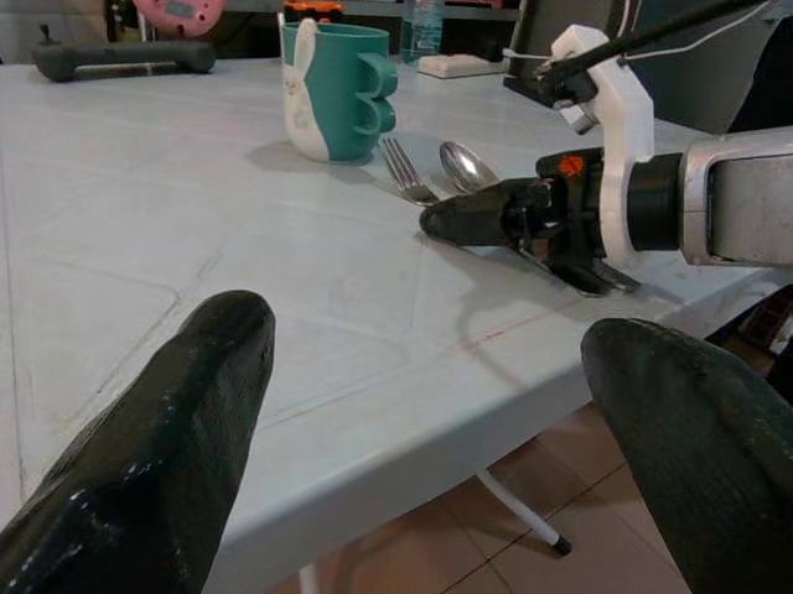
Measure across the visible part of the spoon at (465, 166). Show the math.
Actual size ≈ 2.5 cm
Opposite edges: (452, 180), (476, 156)
Size in the image = √((476 − 452)² + (180 − 156)²) = 34 px
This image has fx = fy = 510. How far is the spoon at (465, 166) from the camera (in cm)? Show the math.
Distance = focal length × actual size / size in the image = 510 × 2.5 / 34 = 37.5 cm
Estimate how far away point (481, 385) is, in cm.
20.4
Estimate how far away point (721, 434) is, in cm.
6.6
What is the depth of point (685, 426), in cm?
7.3
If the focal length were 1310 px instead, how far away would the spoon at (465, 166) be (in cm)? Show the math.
Distance = focal length × actual size / size in the image = 1310 × 2.5 / 34 = 96.3 cm
